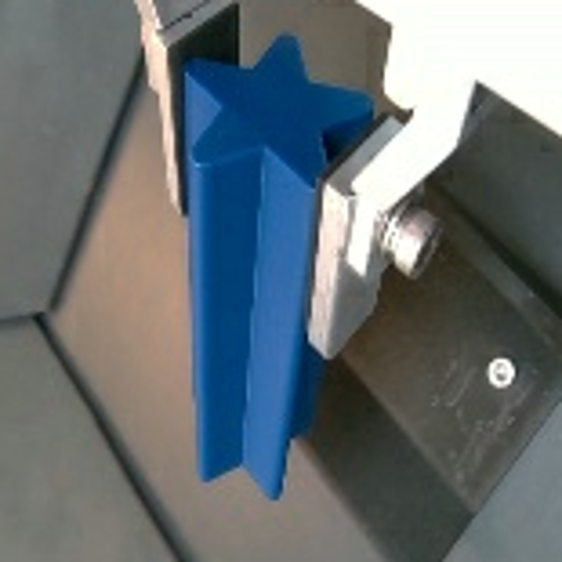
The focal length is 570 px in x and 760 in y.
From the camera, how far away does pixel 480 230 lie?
0.832 feet

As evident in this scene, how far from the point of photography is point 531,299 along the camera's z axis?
0.191 metres

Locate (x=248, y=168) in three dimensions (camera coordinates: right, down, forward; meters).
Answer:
(-0.007, -0.018, 0.124)

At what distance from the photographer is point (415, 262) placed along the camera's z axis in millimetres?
110

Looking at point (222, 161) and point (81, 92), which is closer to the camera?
point (222, 161)

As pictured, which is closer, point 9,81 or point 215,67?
point 215,67

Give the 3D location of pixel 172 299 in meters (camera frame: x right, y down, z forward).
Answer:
(-0.068, 0.009, 0.351)

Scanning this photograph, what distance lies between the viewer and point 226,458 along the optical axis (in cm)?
17.8

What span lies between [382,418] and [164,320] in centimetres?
15.1

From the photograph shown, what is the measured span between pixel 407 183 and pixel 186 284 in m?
0.254

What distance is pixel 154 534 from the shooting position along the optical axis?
34.7cm

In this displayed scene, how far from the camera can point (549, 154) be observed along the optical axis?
245mm

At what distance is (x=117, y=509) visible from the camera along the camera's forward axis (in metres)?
0.354

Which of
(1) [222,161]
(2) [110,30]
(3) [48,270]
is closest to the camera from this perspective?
(1) [222,161]

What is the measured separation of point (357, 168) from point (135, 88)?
28.5 centimetres

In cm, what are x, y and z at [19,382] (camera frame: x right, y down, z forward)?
(-18.9, 5.5, 39.3)

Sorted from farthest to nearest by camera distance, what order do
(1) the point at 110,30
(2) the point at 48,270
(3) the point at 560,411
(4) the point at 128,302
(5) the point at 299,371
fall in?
(2) the point at 48,270 > (4) the point at 128,302 > (1) the point at 110,30 > (3) the point at 560,411 > (5) the point at 299,371

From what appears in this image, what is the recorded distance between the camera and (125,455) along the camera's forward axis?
0.375m

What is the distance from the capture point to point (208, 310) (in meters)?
0.142

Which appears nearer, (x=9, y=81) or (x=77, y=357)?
(x=9, y=81)

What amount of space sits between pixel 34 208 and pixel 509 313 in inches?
11.90

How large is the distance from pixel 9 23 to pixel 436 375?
0.950 feet

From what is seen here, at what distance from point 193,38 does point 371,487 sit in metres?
0.173
